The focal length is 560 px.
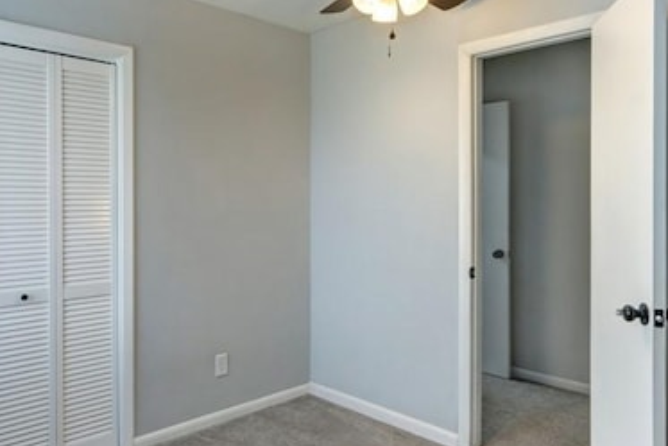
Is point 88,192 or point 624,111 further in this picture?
point 88,192

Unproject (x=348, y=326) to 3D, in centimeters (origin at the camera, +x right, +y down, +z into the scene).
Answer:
(8, 65, 357)

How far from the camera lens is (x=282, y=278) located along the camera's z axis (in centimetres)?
362

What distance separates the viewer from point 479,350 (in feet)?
9.87

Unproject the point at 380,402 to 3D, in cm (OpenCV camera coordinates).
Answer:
(27, 106, 338)

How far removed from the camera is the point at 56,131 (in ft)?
8.36

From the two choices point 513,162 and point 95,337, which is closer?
point 95,337

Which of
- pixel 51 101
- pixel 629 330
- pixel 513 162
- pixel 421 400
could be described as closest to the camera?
pixel 629 330

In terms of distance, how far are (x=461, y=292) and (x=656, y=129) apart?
1.37 metres

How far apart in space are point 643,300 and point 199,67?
243 centimetres

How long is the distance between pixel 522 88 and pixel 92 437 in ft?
11.6

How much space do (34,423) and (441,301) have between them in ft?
6.88

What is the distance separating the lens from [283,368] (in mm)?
3643

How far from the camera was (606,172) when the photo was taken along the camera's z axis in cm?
226

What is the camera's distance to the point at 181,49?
3030 mm

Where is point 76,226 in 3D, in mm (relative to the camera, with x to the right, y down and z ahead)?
(-1259, 16, 2656)

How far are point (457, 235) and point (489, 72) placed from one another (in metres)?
1.82

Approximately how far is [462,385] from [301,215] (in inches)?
57.7

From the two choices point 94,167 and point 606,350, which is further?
point 94,167

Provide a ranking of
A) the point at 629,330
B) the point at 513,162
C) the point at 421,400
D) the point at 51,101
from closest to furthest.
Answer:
the point at 629,330, the point at 51,101, the point at 421,400, the point at 513,162

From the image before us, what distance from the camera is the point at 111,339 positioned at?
9.26 feet

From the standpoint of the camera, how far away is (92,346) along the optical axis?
2747mm

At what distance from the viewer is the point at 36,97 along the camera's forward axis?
248 cm
